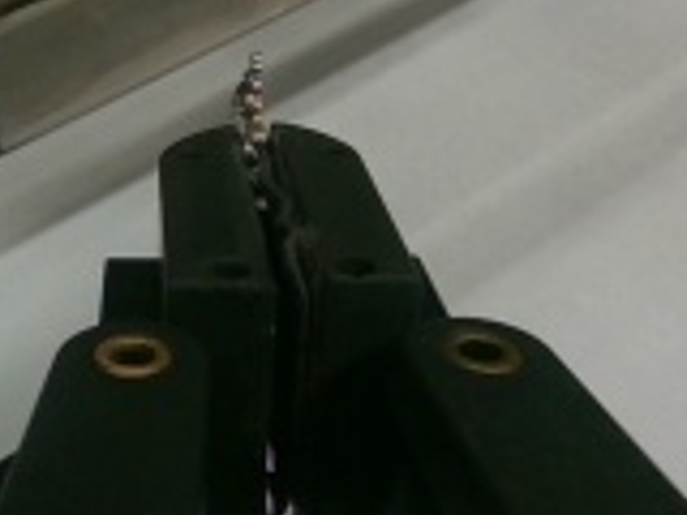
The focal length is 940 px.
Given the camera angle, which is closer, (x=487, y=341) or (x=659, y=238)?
(x=487, y=341)

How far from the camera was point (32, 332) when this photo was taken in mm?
203

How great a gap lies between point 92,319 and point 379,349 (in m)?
0.14

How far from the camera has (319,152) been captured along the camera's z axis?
0.10 meters

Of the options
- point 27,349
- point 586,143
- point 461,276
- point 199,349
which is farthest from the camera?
point 586,143

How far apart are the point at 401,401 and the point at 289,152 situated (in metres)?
0.04

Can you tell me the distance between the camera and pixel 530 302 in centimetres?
22.7

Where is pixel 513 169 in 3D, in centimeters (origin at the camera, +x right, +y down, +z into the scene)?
(4.1, -2.3, 24.6)

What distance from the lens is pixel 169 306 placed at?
0.260ft

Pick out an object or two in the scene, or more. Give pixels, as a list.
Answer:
- thin silver bead chain (251,105)

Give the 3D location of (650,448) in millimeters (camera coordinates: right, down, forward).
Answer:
(62, 39, 214)

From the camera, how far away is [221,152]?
0.352ft

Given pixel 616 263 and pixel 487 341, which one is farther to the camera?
pixel 616 263

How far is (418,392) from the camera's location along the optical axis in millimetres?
75

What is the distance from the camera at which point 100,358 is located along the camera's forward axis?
71 mm

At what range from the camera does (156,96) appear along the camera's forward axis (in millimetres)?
242
